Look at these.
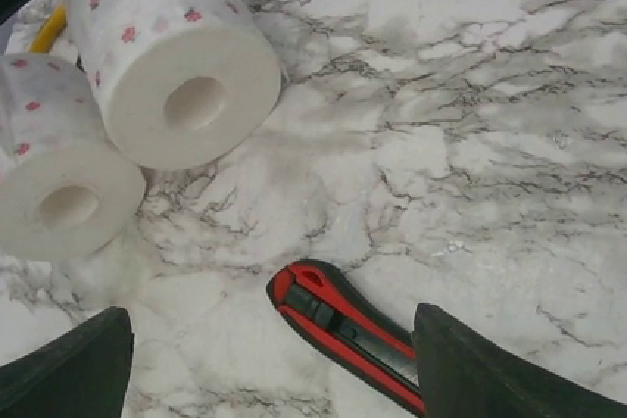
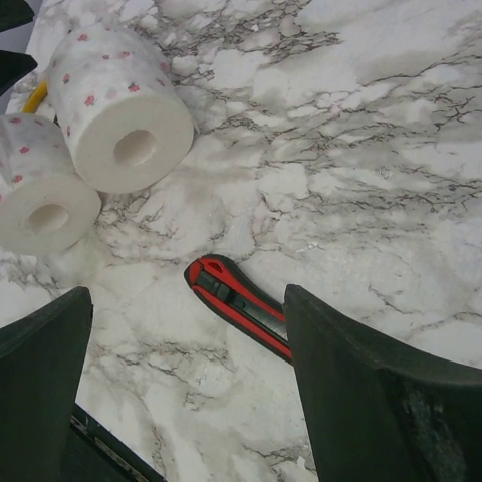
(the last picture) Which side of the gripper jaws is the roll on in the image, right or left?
Left.

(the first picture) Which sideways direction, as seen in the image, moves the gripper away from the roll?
Right.

